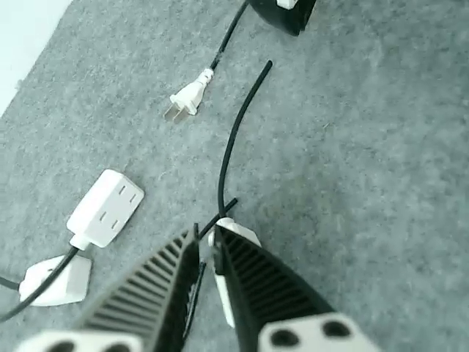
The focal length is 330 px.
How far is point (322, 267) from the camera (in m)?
0.164
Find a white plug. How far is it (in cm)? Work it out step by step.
Location: (111, 201)
Edges: (76, 247), (128, 179)
Size in the image = sqrt((128 - 76)^2 + (247 - 179)^2) = 86 px
True size ≈ 5.3 cm
Depth = focal length * true size / size in the image = 330 * 5.3 / 86 = 20.3 cm
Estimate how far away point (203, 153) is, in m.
0.206
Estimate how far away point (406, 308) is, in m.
0.148
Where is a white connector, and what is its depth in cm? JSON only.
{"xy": [186, 102], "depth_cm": 20.6}
